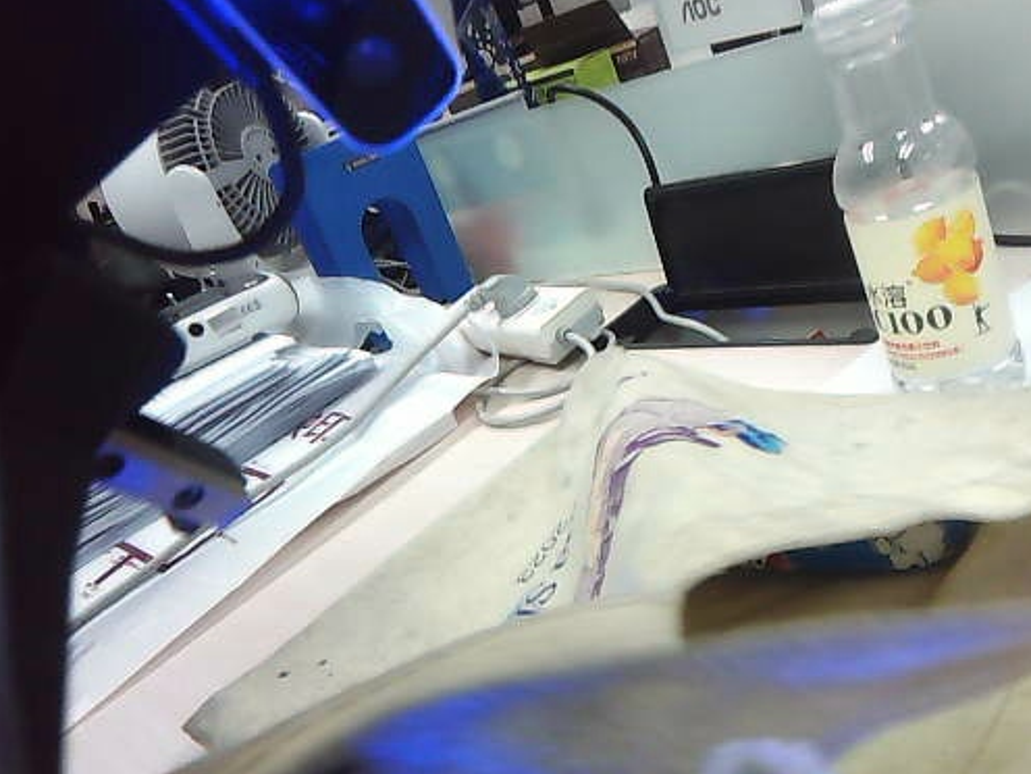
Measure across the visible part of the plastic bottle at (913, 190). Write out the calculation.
Actual size ≈ 6.2 cm
Edge pixels: (843, 207), (978, 175)
Apparent size = √((978 − 843)² + (207 − 175)²) = 139 px
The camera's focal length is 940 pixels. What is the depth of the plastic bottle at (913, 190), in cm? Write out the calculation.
Distance = focal length × actual size ÷ apparent size = 940 × 6.2 ÷ 139 = 41.9 cm
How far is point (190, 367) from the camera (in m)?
0.785
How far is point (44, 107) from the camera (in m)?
0.129
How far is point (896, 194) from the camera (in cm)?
43.5
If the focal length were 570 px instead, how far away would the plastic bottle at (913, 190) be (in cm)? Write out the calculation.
Distance = focal length × actual size ÷ apparent size = 570 × 6.2 ÷ 139 = 25.4 cm
